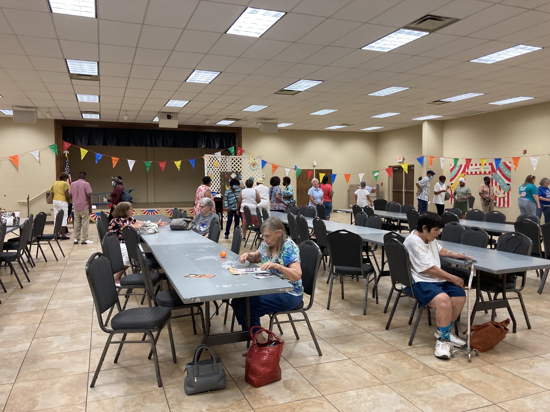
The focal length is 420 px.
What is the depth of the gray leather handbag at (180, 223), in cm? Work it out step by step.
Opposite edges: (169, 224), (189, 224)
Actual size ≈ 26.0 cm
Size in pixels = 189 - 169 = 20 px
Depth = focal length · actual size / size in pixels = 420 · 26.0 / 20 = 546.0 cm
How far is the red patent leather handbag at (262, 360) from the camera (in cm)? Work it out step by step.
Opposite edges: (261, 327), (256, 387)
Actual size ≈ 38.6 cm
Size in pixels = √((261 - 256)² + (387 - 327)²) = 60 px
Depth = focal length · actual size / size in pixels = 420 · 38.6 / 60 = 270.2 cm
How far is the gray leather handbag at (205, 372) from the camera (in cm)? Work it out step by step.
Opposite edges: (203, 344), (203, 392)
Actual size ≈ 30.0 cm
Size in pixels = 392 - 344 = 48 px
Depth = focal length · actual size / size in pixels = 420 · 30.0 / 48 = 262.5 cm
